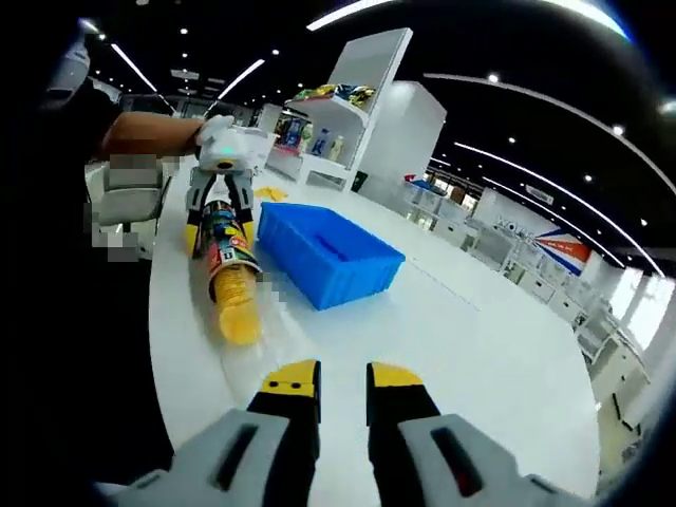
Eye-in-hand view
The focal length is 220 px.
Looking at this photo, what's the depth of the surface at (x=297, y=181)?
[1] 579 mm [2] 2267 mm [3] 4485 mm [4] 1146 mm
4
What's the depth to the wide white tabletop seen at (x=465, y=338)?
[1] 174 mm [2] 332 mm
2
Is it more than 300 mm from the camera to the can seen at (x=220, y=238)?
[1] No [2] Yes
1
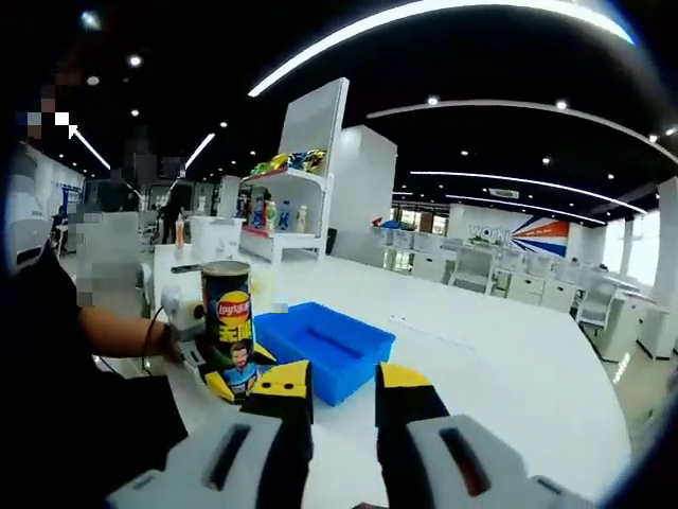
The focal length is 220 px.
Looking at this photo, what's the depth of the surface at (x=424, y=247)?
[1] 2664 mm [2] 4884 mm [3] 1454 mm
1
What's the depth to the white table seen at (x=498, y=361)?
[1] 1533 mm [2] 207 mm [3] 787 mm [4] 404 mm
4
Is it more than 600 mm from the camera to the surface at (x=362, y=405)?
[1] Yes [2] No
2
